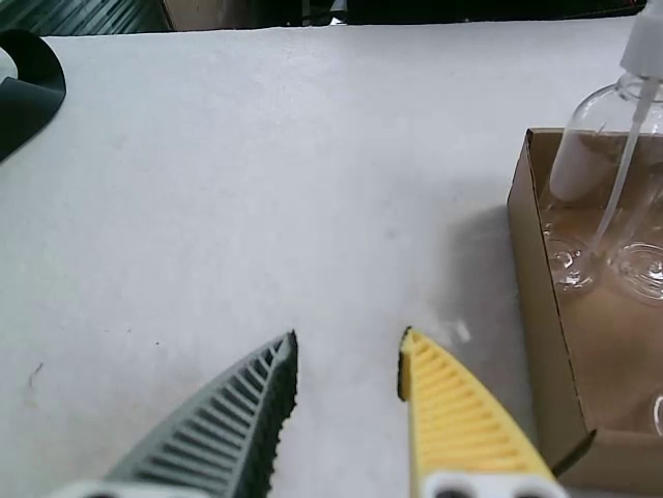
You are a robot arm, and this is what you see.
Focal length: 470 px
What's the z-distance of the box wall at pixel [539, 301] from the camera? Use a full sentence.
In camera coordinates, the box wall at pixel [539, 301] has a depth of 19.3 cm.
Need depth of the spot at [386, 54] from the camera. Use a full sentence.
The estimated depth of the spot at [386, 54] from the camera is 38.6 cm.
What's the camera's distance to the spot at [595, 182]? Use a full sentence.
The depth at the spot at [595, 182] is 18.3 cm.
